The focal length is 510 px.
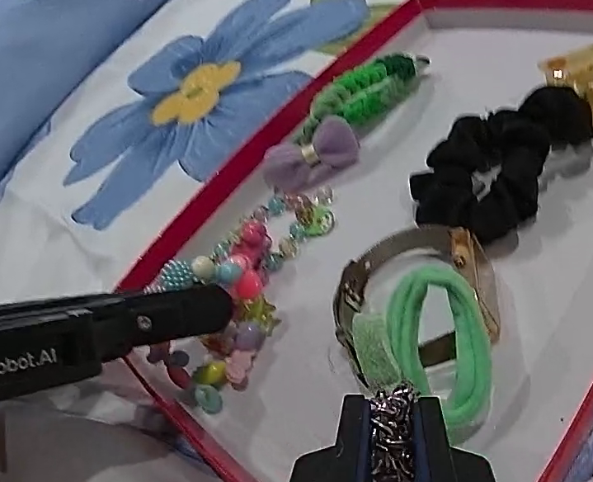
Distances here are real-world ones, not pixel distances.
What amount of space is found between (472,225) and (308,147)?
4.27 inches

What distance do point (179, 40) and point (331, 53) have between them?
23.1 centimetres

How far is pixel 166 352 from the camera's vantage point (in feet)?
0.683

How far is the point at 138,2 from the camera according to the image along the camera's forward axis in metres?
0.565

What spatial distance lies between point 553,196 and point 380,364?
0.321 ft

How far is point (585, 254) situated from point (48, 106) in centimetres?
58.6

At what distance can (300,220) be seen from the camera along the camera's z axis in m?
0.243

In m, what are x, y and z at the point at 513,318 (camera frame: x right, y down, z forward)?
(0.071, 0.025, 0.155)

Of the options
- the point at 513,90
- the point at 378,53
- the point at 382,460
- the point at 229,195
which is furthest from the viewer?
the point at 378,53

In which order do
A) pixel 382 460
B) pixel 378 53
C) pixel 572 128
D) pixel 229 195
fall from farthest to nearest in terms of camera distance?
pixel 378 53, pixel 229 195, pixel 572 128, pixel 382 460

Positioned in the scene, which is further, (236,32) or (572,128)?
(236,32)

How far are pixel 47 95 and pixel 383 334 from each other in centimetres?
55.1

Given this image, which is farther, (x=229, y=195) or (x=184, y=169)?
(x=184, y=169)

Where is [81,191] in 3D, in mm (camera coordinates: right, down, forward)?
(-179, -42, 393)

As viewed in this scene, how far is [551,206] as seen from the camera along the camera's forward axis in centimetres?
17.6

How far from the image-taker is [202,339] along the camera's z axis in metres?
0.210

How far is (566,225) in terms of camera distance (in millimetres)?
167

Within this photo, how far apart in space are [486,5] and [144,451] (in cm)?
30.6

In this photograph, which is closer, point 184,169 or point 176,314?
point 176,314

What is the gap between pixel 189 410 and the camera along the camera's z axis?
0.648ft

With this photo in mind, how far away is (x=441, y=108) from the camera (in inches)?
10.03

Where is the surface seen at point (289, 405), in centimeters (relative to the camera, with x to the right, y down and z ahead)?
(-0.4, 6.0, 17.9)

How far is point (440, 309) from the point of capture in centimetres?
16.7
